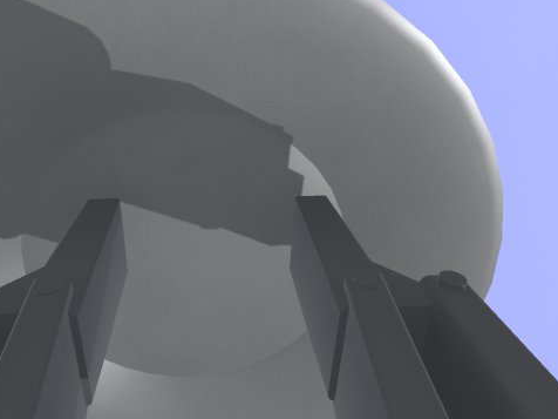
1. Relative to the gripper, how far over to the left or right is the plate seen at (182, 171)? Reply in plain English.
Maybe 0.7 cm left.
2. Relative to the gripper, how far over to the left or right is point (5, 230)? Reply in plain English.
Maybe 5.6 cm left.
3. Relative to the gripper, how far over to the left or right is point (244, 196)? Reply in plain English.
Maybe 1.0 cm right.
